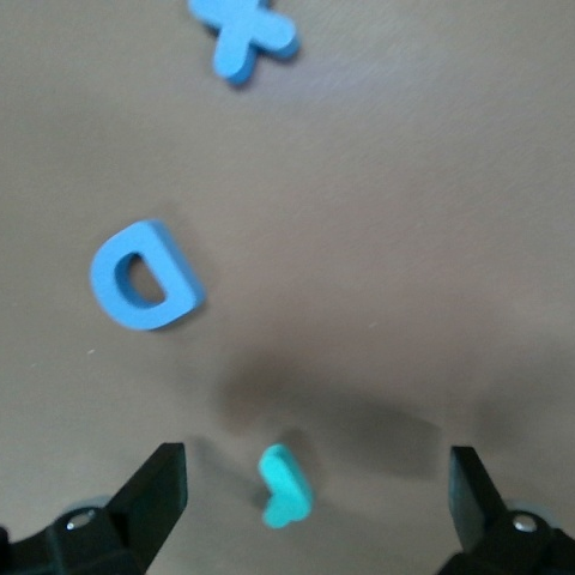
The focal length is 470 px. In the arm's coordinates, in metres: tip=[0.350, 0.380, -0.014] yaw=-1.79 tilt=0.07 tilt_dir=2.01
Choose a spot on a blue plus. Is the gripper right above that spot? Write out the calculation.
Blue plus: pixel (249, 29)
Where the gripper would land: (322, 458)
Gap right in the picture: about -0.015 m
Gap up in the picture: about 0.136 m
Picture right, in the arm's axes = (cos(yaw), sin(yaw)) = (cos(-1.79), sin(-1.79)) = (-0.217, -0.976)
Picture up, in the arm's axes = (-sin(yaw), cos(yaw)) = (0.976, -0.217)
Move = gap right * picture right + gap up * picture up = -0.015 * (-0.217, -0.976) + 0.136 * (0.976, -0.217) = (0.136, -0.015) m
Goal = tip + move = (0.350, 0.380) + (0.136, -0.015) = (0.486, 0.365) m
Length of the move = sqrt(0.136^2 + (-0.015)^2) = 0.137 m
Lined up (within 0.02 m)? 0.137 >= 0.02, so no
